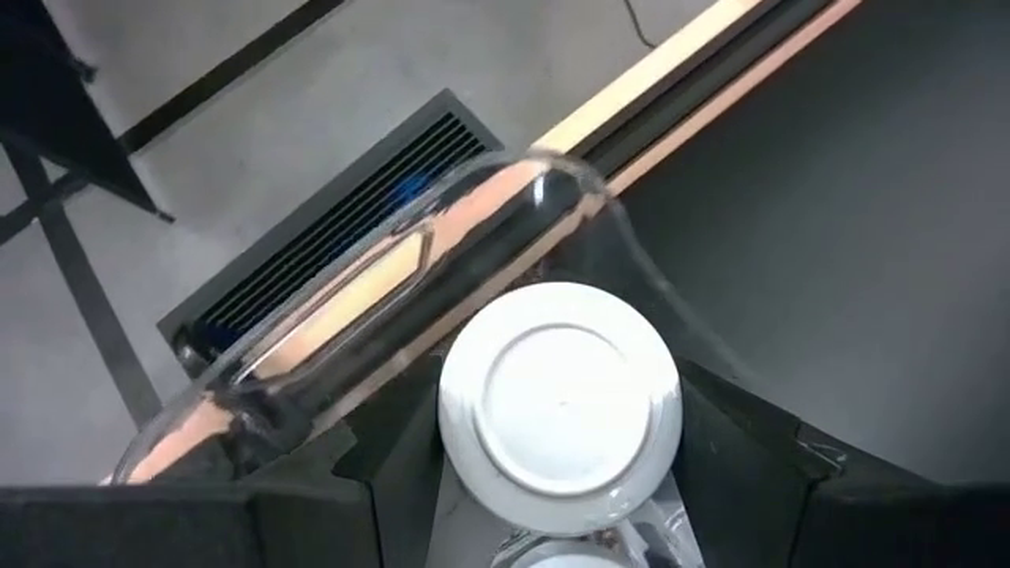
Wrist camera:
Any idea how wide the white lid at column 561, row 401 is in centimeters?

about 4.3 cm

